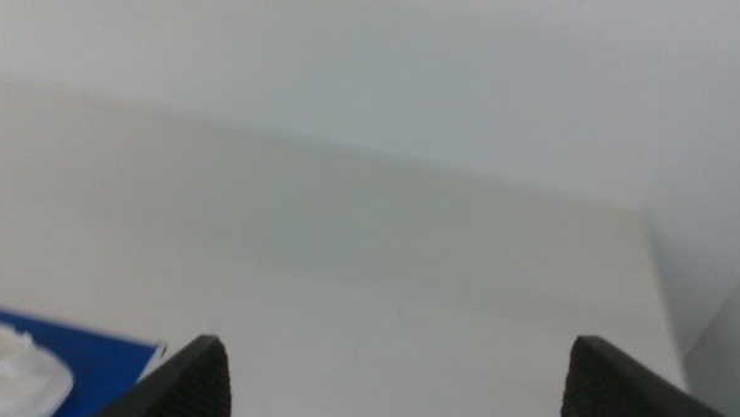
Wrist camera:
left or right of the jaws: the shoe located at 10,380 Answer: left
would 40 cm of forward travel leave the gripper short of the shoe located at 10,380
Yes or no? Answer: no
